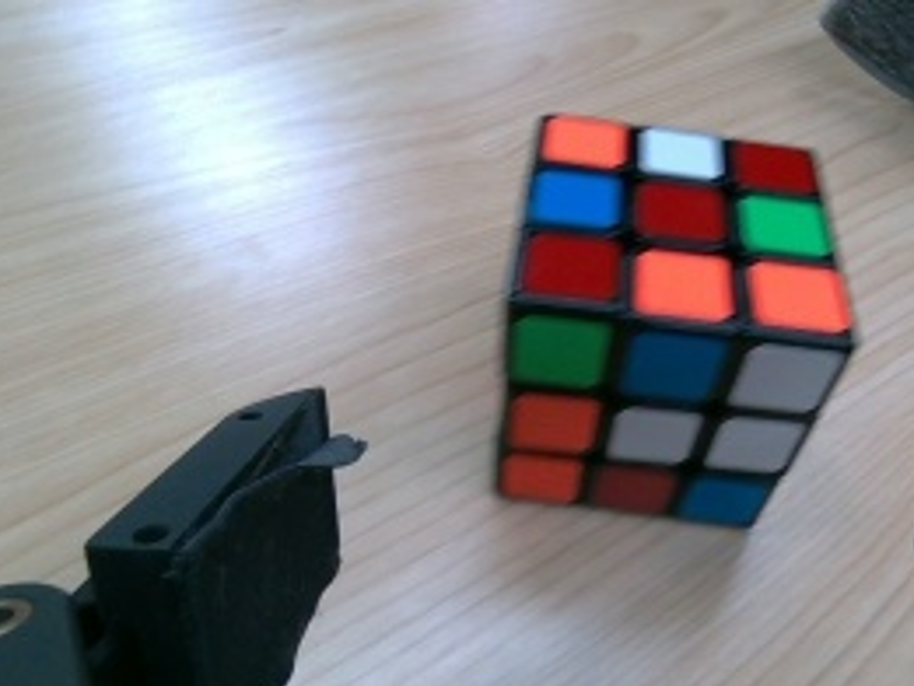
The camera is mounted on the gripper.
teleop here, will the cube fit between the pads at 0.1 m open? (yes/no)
yes
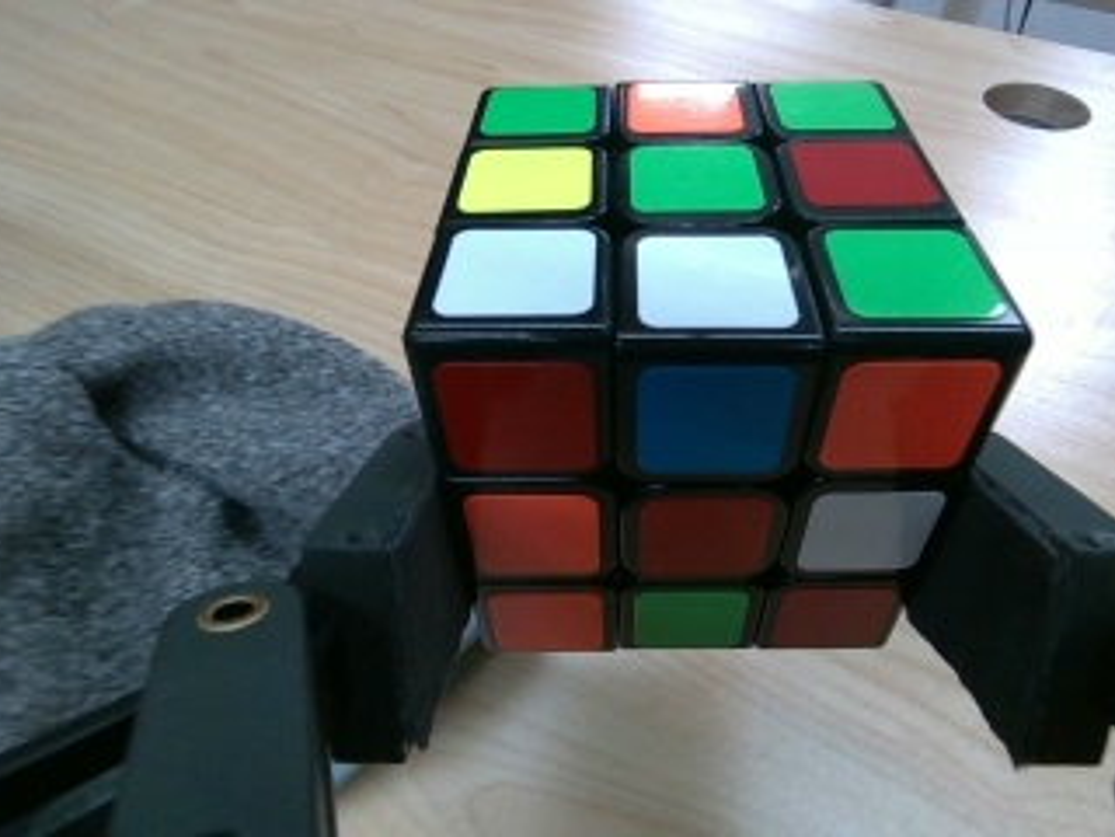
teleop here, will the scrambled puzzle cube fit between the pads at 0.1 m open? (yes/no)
yes
